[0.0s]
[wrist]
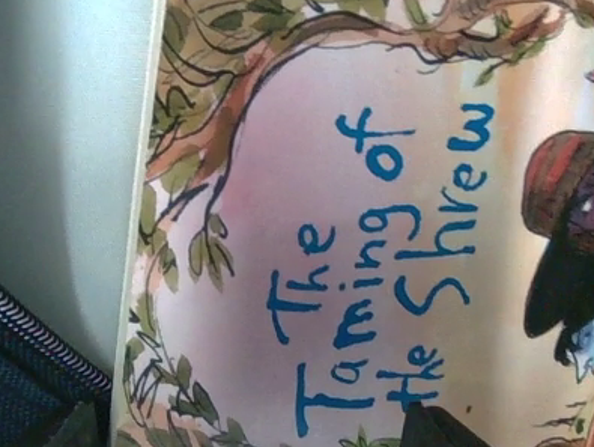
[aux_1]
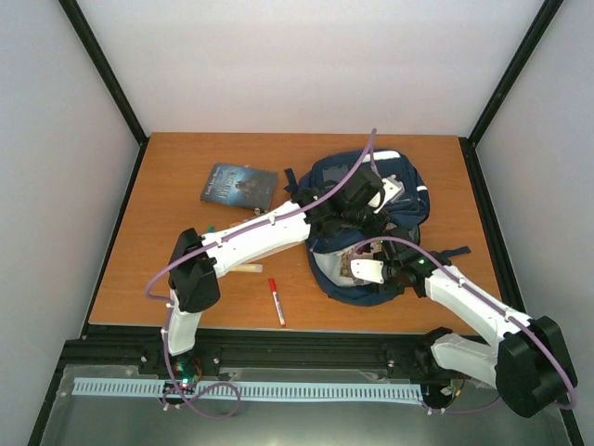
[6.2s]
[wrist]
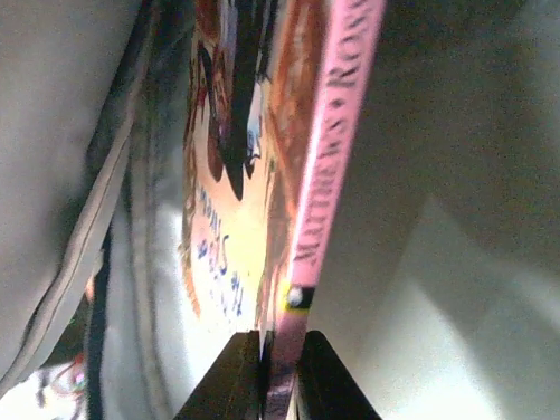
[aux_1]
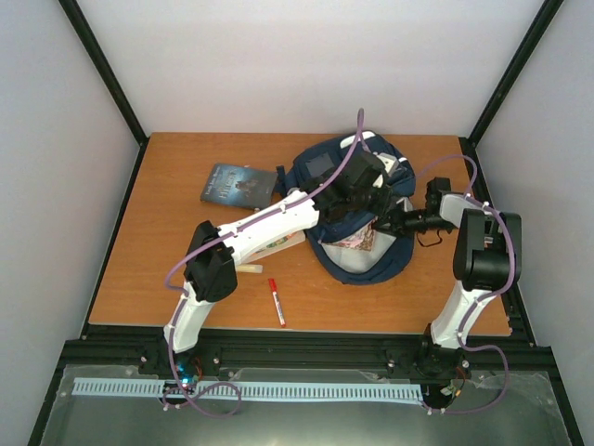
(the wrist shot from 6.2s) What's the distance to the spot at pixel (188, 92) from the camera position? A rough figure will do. 17 cm
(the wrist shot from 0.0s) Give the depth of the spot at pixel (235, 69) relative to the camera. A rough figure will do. 9 cm
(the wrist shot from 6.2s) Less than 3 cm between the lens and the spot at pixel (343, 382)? no
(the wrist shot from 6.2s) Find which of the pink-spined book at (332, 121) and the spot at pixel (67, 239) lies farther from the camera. the spot at pixel (67, 239)
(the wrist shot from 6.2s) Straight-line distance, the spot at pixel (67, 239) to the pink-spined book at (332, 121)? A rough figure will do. 16 cm
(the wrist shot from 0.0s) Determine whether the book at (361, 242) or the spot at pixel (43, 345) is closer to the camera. the spot at pixel (43, 345)
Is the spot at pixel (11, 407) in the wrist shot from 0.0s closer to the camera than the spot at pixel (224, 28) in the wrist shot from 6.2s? yes
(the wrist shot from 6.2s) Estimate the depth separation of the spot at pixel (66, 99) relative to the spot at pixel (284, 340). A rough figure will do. 9 cm
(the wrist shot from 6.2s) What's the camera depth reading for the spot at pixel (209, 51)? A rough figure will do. 13 cm
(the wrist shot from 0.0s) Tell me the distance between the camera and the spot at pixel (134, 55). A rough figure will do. 9 cm
